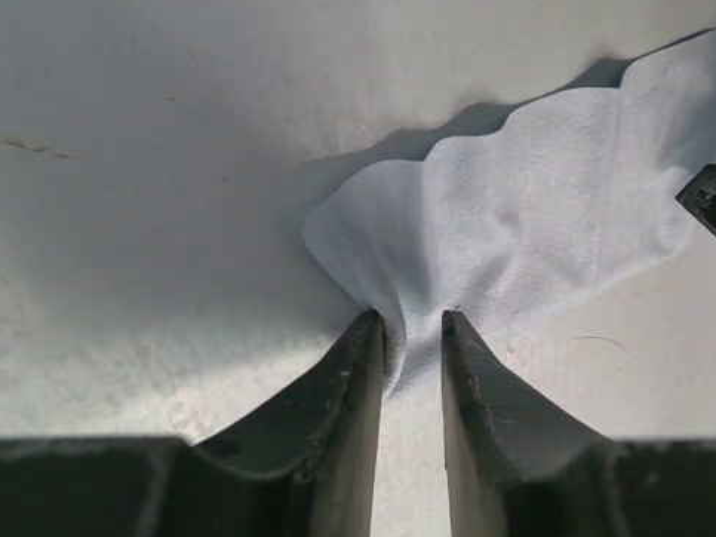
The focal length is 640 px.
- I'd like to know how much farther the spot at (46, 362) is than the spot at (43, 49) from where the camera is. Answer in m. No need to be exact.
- 0.03 m
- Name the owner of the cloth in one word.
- Unknown
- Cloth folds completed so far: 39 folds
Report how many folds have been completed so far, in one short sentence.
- So far, 39 folds have been completed.
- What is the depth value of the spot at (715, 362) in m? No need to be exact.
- 0.28 m
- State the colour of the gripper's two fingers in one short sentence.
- The gripper's fingers are dark grey to black.
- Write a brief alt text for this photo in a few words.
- Gripper fingers near a crumpled pale cloth
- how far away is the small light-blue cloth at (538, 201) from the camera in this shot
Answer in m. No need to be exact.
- 0.15 m
